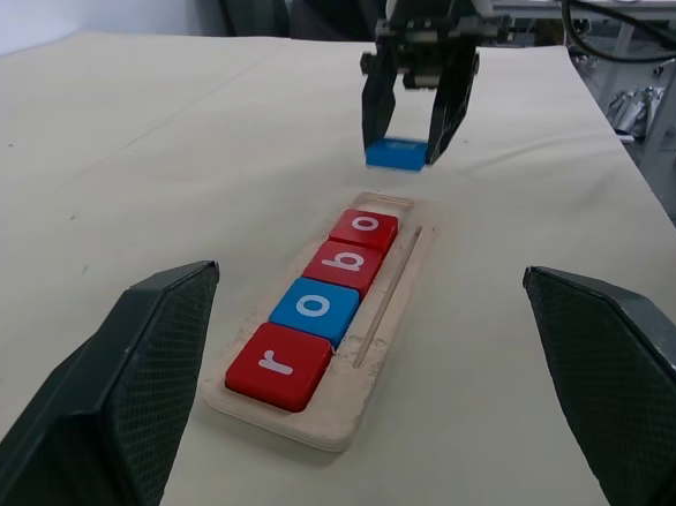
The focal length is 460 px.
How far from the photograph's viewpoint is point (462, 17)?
0.247m

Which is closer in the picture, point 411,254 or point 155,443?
point 155,443

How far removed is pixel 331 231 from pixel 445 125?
0.088 m

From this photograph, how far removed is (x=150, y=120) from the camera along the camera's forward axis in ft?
1.358

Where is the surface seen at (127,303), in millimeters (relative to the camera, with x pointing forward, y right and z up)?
(72, -33, -8)

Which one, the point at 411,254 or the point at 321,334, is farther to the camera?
the point at 411,254

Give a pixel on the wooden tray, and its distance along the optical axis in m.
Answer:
(392, 319), 0.183 m

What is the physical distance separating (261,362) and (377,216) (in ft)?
0.376

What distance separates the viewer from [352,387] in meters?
0.155

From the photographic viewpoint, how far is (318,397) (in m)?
0.152

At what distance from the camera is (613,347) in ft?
0.233

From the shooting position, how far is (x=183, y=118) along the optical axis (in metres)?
0.414

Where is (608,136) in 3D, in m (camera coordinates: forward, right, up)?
(0.354, 0.213, 0.092)

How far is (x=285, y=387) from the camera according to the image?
0.150 meters

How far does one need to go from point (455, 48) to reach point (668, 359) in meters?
0.233

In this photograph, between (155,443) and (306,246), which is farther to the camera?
(306,246)

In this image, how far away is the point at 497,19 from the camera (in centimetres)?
24.8

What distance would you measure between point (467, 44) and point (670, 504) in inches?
9.61
